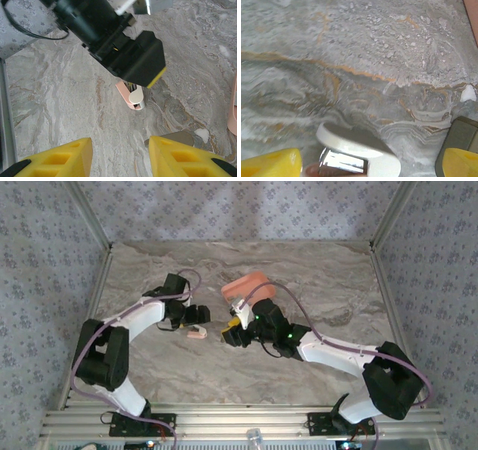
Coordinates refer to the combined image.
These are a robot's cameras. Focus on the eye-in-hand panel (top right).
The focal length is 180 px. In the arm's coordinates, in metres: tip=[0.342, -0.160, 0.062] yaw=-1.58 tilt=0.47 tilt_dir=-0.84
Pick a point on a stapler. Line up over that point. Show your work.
Stapler: pixel (354, 163)
Going straight down, the gripper lands at: (359, 140)
Gap right in the image ≈ -0.003 m
Gap up in the image ≈ -0.019 m
Image right, in the arm's axes = (cos(yaw), sin(yaw)) = (cos(-1.58), sin(-1.58)) = (-0.009, -1.000)
Image up, in the arm's axes = (-sin(yaw), cos(yaw)) = (1.000, -0.009)
Move = gap right * image right + gap up * image up = -0.003 * (-0.009, -1.000) + (-0.019) * (1.000, -0.009) = (-0.019, 0.003) m
New position = tip + move = (0.342, -0.160) + (-0.019, 0.003) = (0.323, -0.157) m
Distance to move = sqrt((-0.019)^2 + 0.003^2) = 0.019 m
Lined up before the move (within 0.02 m)? 0.019 < 0.02, so yes
